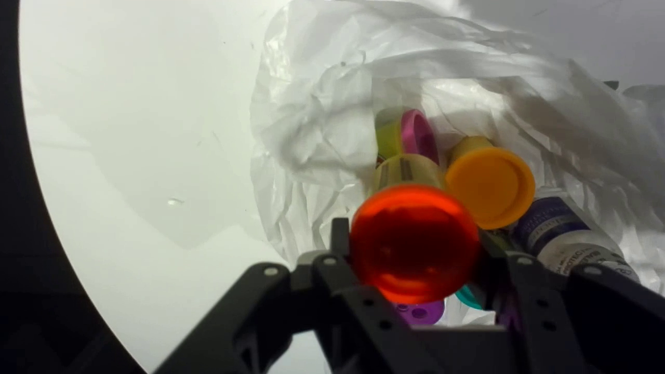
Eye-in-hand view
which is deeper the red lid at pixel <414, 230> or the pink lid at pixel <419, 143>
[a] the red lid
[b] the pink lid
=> b
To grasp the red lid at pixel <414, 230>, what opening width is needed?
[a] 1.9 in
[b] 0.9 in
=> a
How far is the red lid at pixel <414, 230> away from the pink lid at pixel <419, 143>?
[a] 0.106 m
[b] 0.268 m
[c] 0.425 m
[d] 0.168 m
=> a
